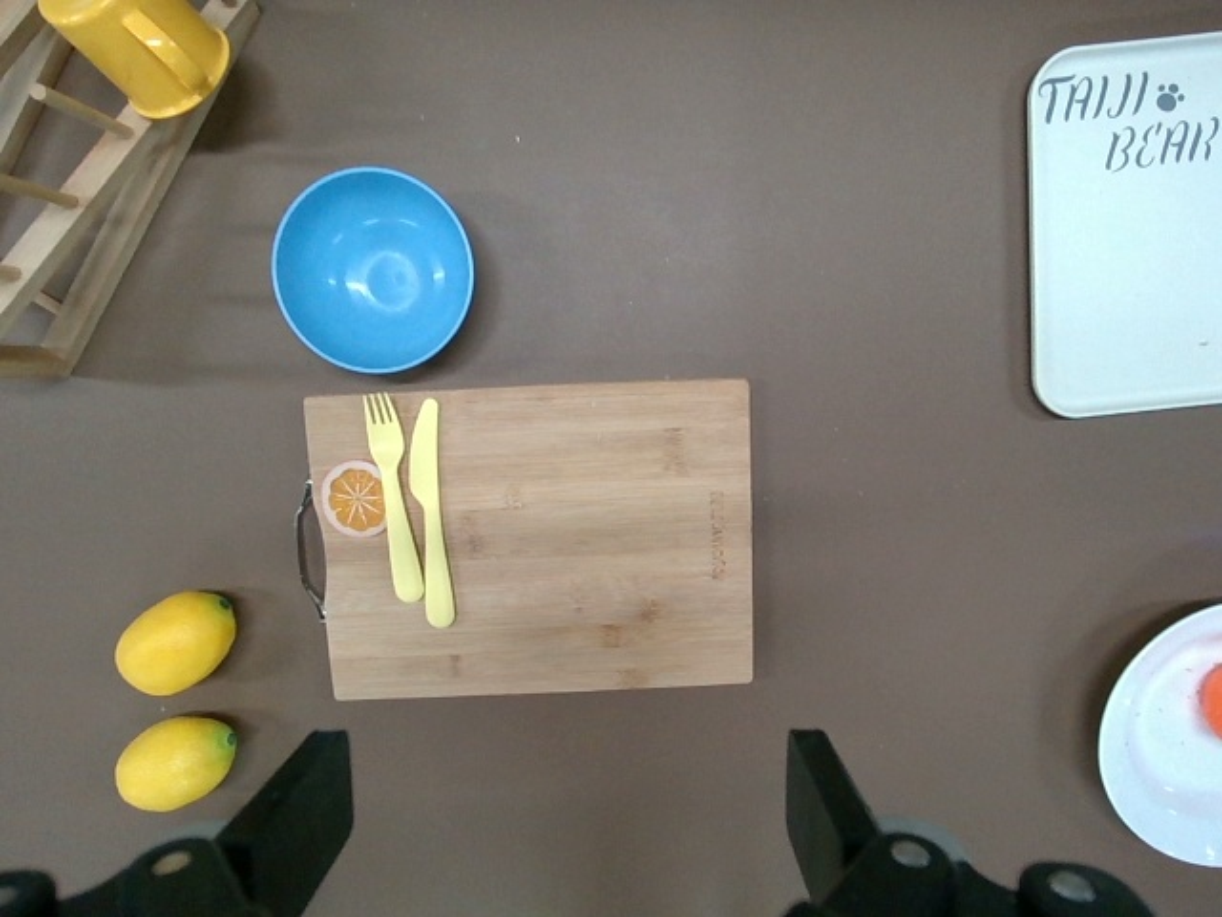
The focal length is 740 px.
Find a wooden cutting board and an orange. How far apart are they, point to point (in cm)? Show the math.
Wooden cutting board: pixel (596, 501), depth ≈ 55.7 cm
Orange: pixel (354, 507), depth ≈ 55.3 cm
Offset in the image plane ≈ 18.2 cm
Depth offset = 55.7 - 55.3 = 0.4 cm
Straight-line distance = √(offset in the image plane² + depth offset²) = √(18.2² + 0.4²) = 18.2 cm
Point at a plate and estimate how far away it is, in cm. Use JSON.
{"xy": [1159, 753], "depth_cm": 60.0}
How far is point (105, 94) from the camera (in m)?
0.526
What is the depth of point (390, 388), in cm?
55.5
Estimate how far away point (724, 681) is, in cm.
57.8
